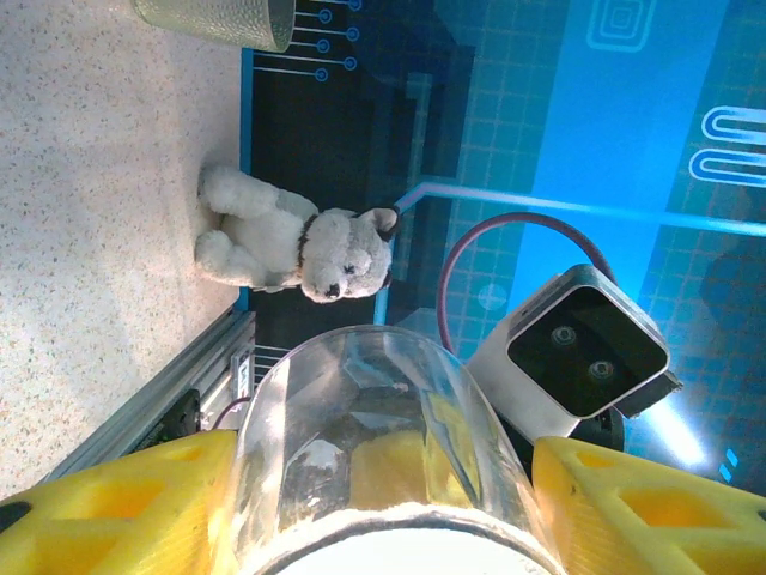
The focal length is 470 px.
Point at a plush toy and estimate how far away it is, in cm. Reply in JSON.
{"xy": [275, 244], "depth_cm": 53.1}
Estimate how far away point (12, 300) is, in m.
0.284
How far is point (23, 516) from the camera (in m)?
0.060
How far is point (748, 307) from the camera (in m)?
0.690
